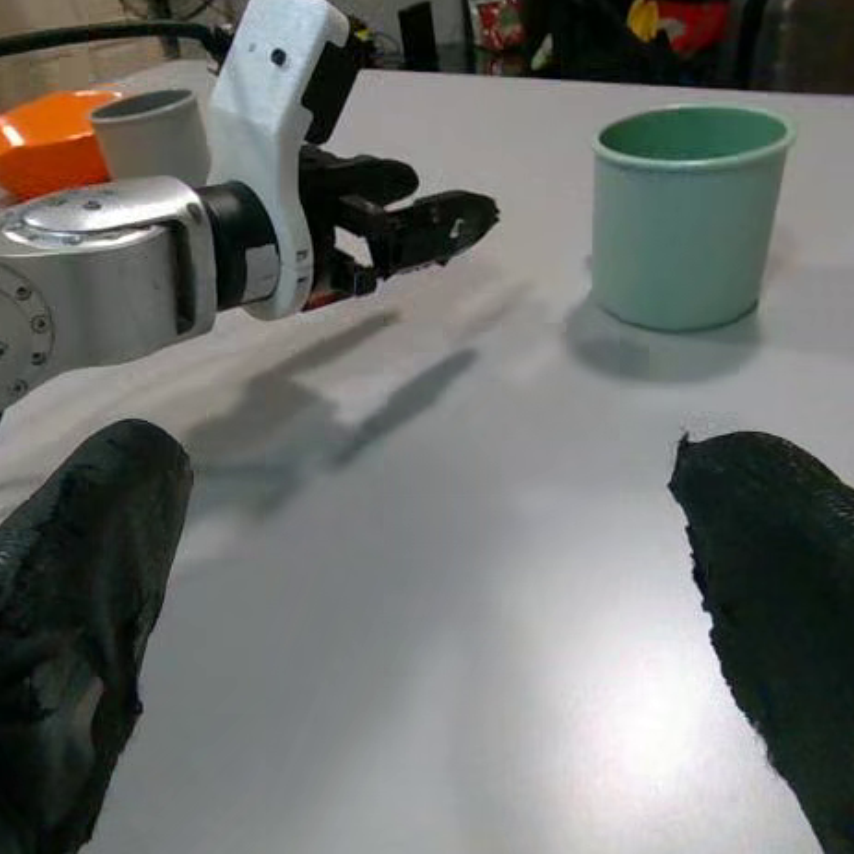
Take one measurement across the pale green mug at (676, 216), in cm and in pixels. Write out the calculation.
True span ≈ 7.1 cm
Edge pixels: (595, 216), (774, 218)
Apparent span = √((774 - 595)² + (218 - 216)²) = 179 px
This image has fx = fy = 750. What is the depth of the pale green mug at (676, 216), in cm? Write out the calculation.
Depth = focal length × true span / apparent span = 750 × 7.1 / 179 = 29.7 cm
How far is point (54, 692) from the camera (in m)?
0.064
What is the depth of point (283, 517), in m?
0.265
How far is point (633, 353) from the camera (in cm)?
30.5
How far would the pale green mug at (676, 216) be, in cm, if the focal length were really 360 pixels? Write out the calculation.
Depth = focal length × true span / apparent span = 360 × 7.1 / 179 = 14.3 cm
